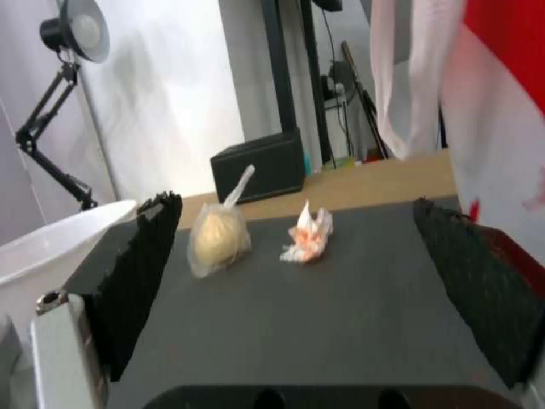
Compare the spot at pixel (167,87) with the spot at pixel (401,237): which one is closer to the camera?
A. the spot at pixel (167,87)
B. the spot at pixel (401,237)
B
camera to the spot at pixel (275,287) distance pls
A. 50 inches
B. 98 inches
C. 13 inches
D. 25 inches
C
Can you tell if the spot at pixel (345,180) is closer to the camera than the spot at pixel (380,187)?
A. Yes
B. No
B
Length of the straight line joining the spot at pixel (345,180) and the spot at pixel (380,187)?
A. 4 inches
B. 16 inches
C. 8 inches
D. 34 inches
A
How far is the spot at pixel (107,22) from me, looking through this camera?
A. 33 inches
B. 66 inches
C. 93 inches
D. 47 inches
A
